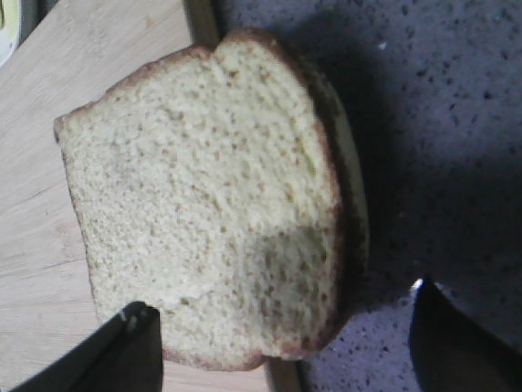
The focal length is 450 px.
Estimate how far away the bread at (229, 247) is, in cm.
15.1
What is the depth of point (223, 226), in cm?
15.1
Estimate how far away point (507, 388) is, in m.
0.071
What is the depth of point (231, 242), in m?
0.150
